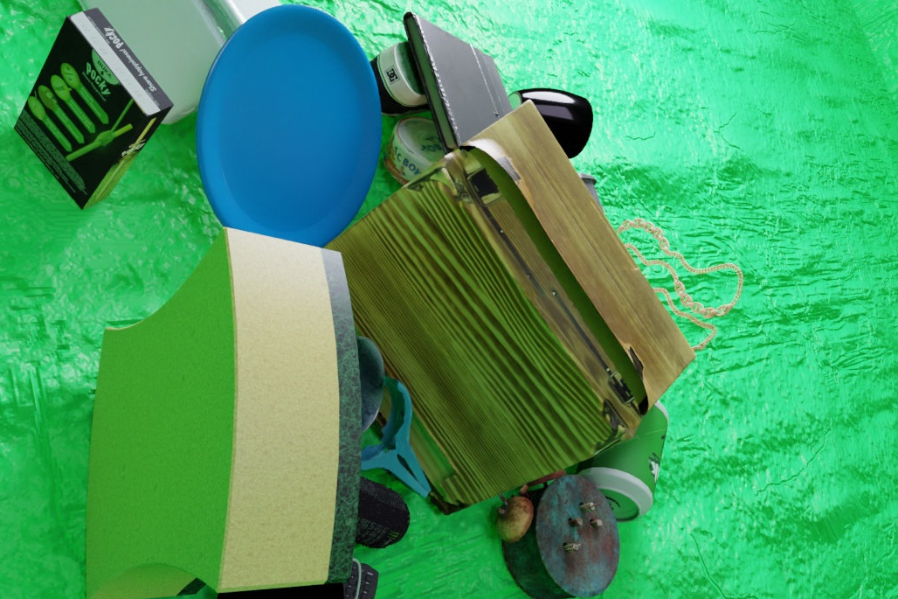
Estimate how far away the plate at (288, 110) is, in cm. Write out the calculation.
Endpoints: (288, 4), (289, 240)
Actual span ≈ 21.5 cm
Span in the image = sqrt((289 - 288)^2 + (240 - 4)^2) = 236 px
Focal length ≈ 800 px
Distance from the camera = focal length * actual span / span in the image = 800 * 21.5 / 236 = 72.9 cm
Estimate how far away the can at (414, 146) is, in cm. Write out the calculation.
Endpoints: (384, 162), (436, 130)
Actual span ≈ 6.8 cm
Span in the image = sqrt((436 - 384)^2 + (162 - 130)^2) = 61 px
Distance from the camera = focal length * actual span / span in the image = 800 * 6.8 / 61 = 89.2 cm
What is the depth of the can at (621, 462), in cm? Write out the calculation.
Endpoints: (578, 474), (664, 407)
Actual span ≈ 12.4 cm
Span in the image = sqrt((664 - 578)^2 + (474 - 407)^2) = 109 px
Distance from the camera = focal length * actual span / span in the image = 800 * 12.4 / 109 = 91.0 cm
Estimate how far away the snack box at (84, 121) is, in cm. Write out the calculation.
Endpoints: (97, 9), (81, 208)
Actual span ≈ 14.8 cm
Span in the image = sqrt((97 - 81)^2 + (208 - 9)^2) = 200 px
Distance from the camera = focal length * actual span / span in the image = 800 * 14.8 / 200 = 59.2 cm
